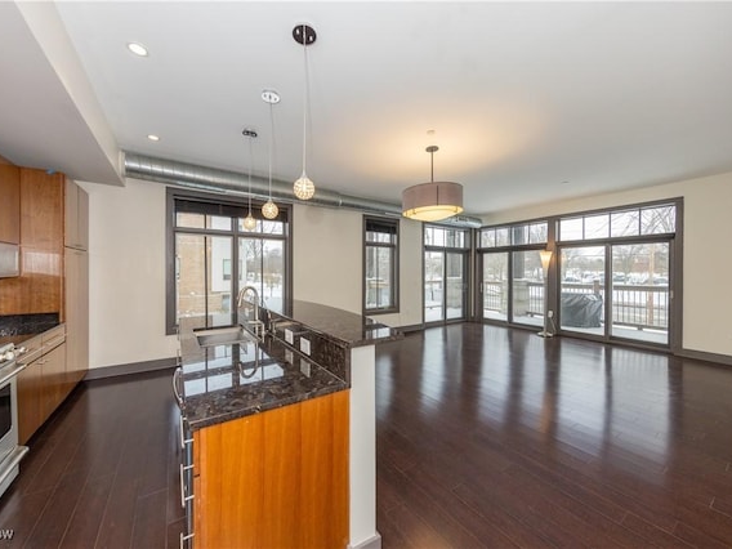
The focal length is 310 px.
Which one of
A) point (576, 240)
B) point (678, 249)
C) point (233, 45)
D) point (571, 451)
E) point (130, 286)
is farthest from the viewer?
point (576, 240)

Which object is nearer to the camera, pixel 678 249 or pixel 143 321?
pixel 143 321

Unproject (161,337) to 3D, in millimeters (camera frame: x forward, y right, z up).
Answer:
(4238, -2924, -890)

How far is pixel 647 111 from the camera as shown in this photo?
2.93 m

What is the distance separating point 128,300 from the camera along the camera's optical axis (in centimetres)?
399

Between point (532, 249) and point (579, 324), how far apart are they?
1860 millimetres

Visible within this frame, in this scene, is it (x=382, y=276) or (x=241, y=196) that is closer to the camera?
(x=241, y=196)

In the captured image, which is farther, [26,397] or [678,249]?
[678,249]

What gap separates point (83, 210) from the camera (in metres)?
3.52

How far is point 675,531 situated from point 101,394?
498cm

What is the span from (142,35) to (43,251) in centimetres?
243

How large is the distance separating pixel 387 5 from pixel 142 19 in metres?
1.45

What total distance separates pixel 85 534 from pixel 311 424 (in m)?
1.53

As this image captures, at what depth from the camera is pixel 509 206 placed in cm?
726

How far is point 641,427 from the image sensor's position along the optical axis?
113 inches

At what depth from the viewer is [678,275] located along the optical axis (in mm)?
5297

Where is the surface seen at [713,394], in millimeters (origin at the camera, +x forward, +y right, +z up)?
(3653, 3946, -1374)

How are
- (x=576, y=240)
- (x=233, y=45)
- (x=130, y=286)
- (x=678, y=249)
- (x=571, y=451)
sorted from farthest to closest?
(x=576, y=240) > (x=678, y=249) > (x=130, y=286) > (x=571, y=451) > (x=233, y=45)

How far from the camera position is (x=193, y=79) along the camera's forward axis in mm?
2327

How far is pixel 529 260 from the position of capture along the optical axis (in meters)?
7.44

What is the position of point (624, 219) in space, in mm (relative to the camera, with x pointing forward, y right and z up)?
(5919, 4807, 1025)

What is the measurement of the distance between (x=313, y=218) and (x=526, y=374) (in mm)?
4203

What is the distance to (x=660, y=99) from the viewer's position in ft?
8.99
